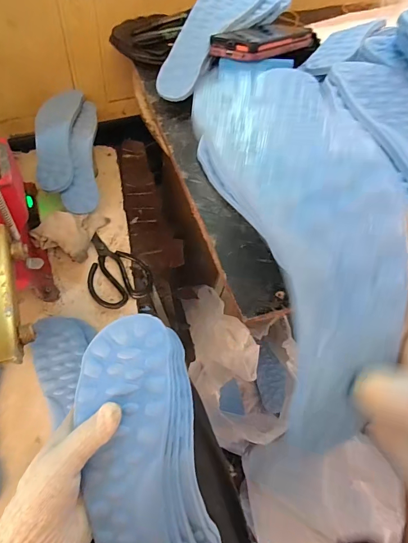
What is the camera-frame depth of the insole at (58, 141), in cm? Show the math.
Edges: (63, 91), (47, 191)
Physical size parallel to the image plane: about 17.3 cm
Size in pixels = sqrt((63 - 47)^2 + (191 - 91)^2) = 101 px
Focal length: about 340 px
Distance = focal length * physical size / size in pixels = 340 * 17.3 / 101 = 58.2 cm
